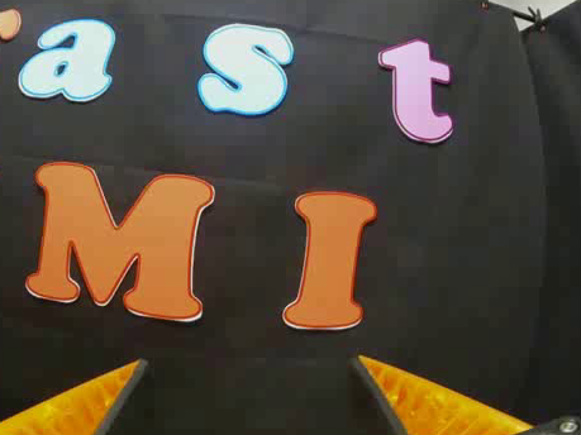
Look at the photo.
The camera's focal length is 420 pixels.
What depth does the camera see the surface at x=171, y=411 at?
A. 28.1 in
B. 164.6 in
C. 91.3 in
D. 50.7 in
A. 28.1 in
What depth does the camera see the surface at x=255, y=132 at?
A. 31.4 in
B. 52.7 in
A. 31.4 in
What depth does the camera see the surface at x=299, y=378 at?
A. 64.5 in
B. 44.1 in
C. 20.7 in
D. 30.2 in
D. 30.2 in
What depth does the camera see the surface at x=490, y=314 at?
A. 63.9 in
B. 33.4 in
B. 33.4 in
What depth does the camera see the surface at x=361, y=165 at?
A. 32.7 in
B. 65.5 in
A. 32.7 in
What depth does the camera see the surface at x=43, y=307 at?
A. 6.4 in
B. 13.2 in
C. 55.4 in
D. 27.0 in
D. 27.0 in
